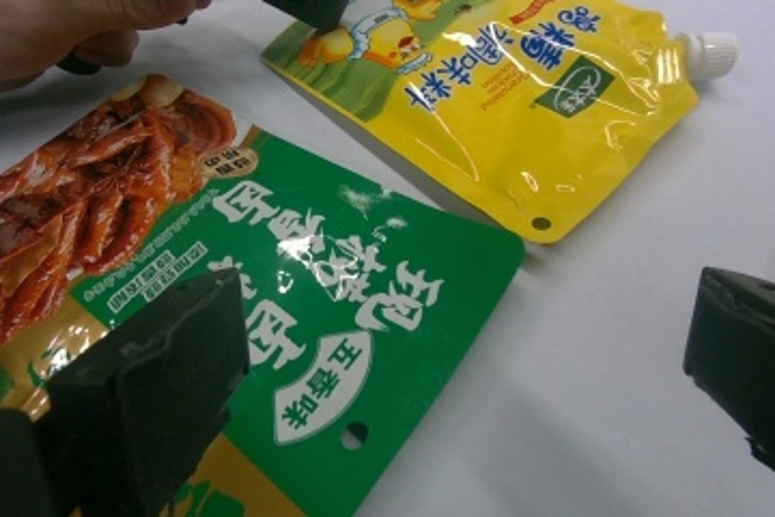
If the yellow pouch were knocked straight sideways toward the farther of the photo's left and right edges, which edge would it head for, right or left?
Left.
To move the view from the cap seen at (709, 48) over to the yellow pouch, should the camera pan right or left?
Left.
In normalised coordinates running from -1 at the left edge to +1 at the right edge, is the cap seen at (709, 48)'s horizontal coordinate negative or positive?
Positive.
